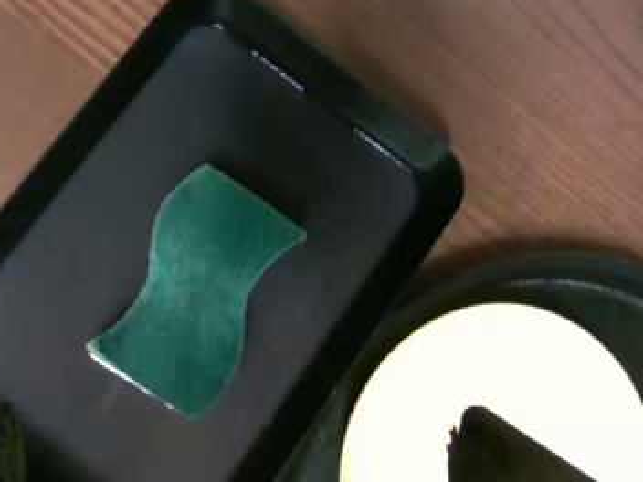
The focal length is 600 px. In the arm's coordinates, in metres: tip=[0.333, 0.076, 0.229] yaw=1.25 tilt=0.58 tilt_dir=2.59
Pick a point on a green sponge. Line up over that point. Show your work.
Green sponge: at (170, 347)
Spot straight below the gripper: (173, 336)
Gap right in the picture ~ -0.001 m
Gap up in the picture ~ -0.006 m
Picture right, in the arm's axes = (cos(yaw), sin(yaw)) = (cos(1.25), sin(1.25)) = (0.315, 0.949)
Picture up, in the arm's axes = (-sin(yaw), cos(yaw)) = (-0.949, 0.315)
Move = gap right * picture right + gap up * picture up = -0.001 * (0.315, 0.949) + (-0.006) * (-0.949, 0.315) = (0.005, -0.003) m
New position = tip + move = (0.333, 0.076) + (0.005, -0.003) = (0.338, 0.073) m
Length of the move = sqrt(0.005**2 + (-0.003)**2) = 0.006 m
Already lined up (within 0.02 m)? 0.006 < 0.02, so yes
